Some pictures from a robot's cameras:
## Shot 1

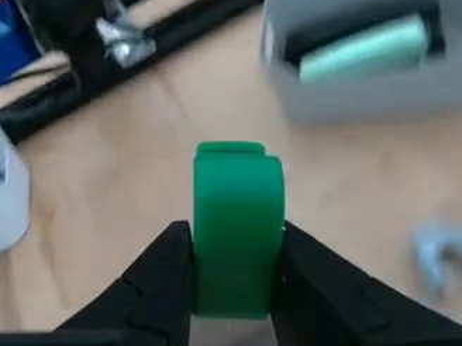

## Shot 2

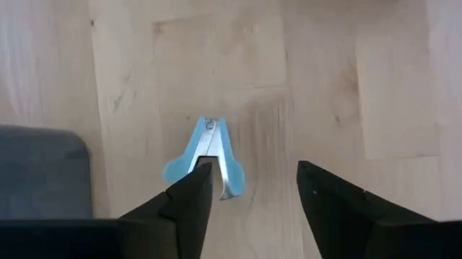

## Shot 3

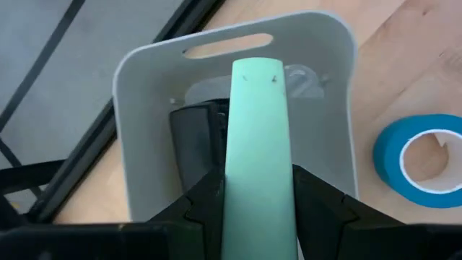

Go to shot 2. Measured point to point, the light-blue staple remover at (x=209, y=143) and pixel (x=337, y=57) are 10.5 cm apart.
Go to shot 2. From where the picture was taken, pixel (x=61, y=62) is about 17.6 cm away.
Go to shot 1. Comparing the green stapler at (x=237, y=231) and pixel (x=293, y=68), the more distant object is pixel (x=293, y=68).
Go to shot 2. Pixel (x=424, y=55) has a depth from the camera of 15.5 cm.
